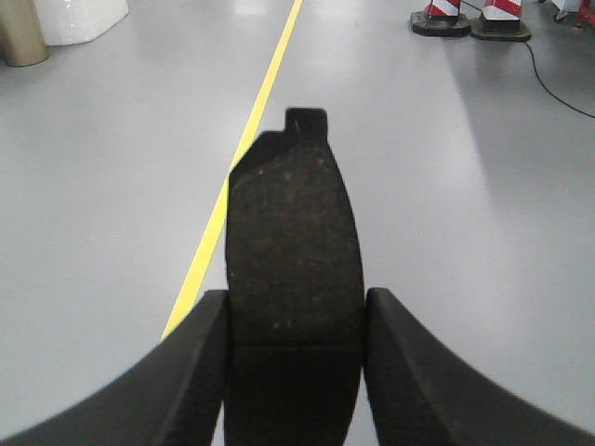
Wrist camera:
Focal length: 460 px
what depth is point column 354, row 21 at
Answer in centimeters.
about 326.7 cm
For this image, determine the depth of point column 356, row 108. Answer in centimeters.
about 229.6 cm
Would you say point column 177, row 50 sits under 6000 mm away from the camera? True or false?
true
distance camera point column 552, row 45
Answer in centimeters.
about 291.4 cm
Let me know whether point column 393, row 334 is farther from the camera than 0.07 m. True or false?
true
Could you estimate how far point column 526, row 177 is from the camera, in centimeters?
about 185.5 cm
